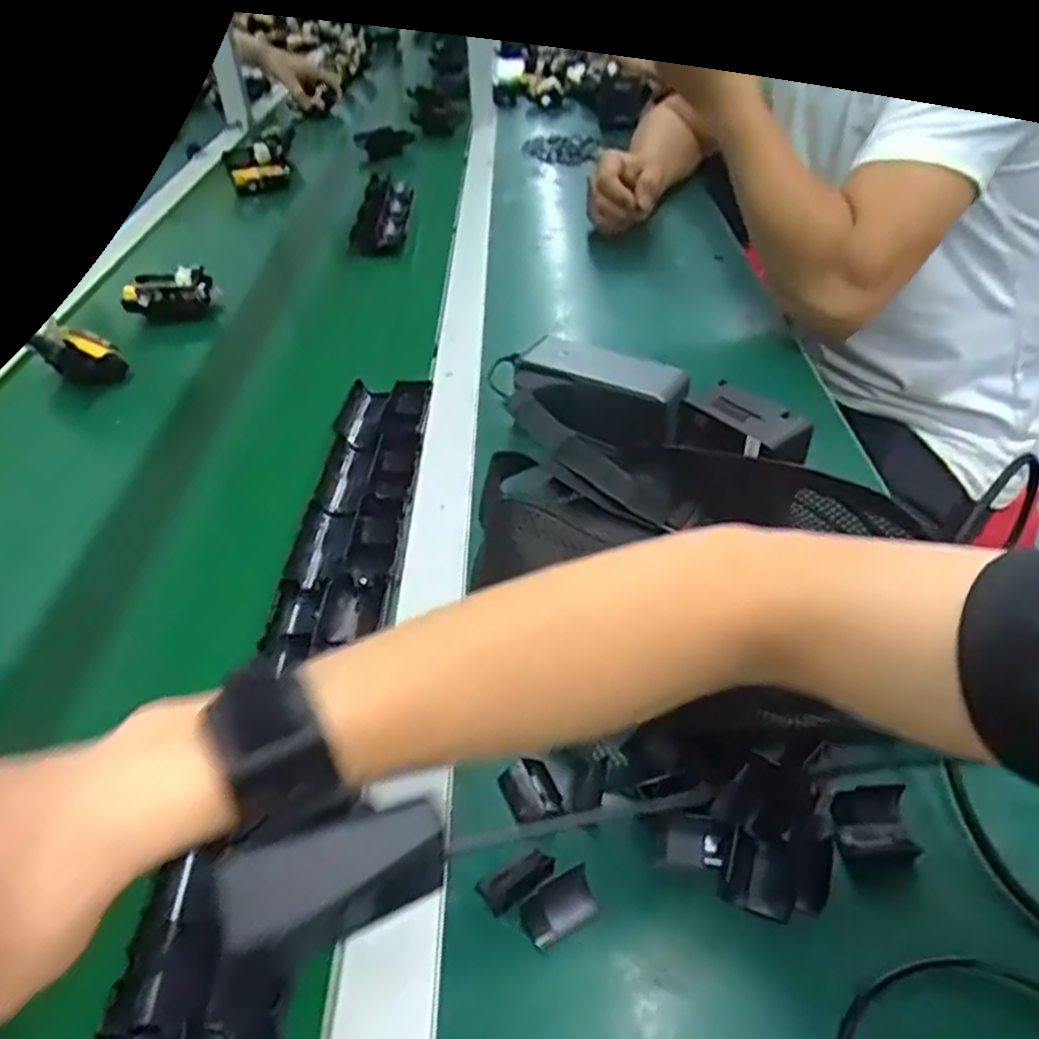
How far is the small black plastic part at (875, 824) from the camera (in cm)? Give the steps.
Edge pixels: (836, 846), (920, 846)
True size ≈ 3.9 cm
Apparent size = 920 - 836 = 84 px
Focal length ≈ 770 px
Depth = focal length × true size / apparent size = 770 × 3.9 / 84 = 35.8 cm
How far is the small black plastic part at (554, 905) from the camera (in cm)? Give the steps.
Edge pixels: (522, 928), (590, 887)
True size ≈ 3.4 cm
Apparent size = √((590 - 522)² + (928 - 887)²) = 79 px
Depth = focal length × true size / apparent size = 770 × 3.4 / 79 = 33.1 cm
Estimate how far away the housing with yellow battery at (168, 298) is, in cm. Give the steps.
Edge pixels: (120, 298), (216, 292)
True size ≈ 9.8 cm
Apparent size = √((216 - 120)² + (298 - 292)²) = 96 px
Depth = focal length × true size / apparent size = 770 × 9.8 / 96 = 78.6 cm
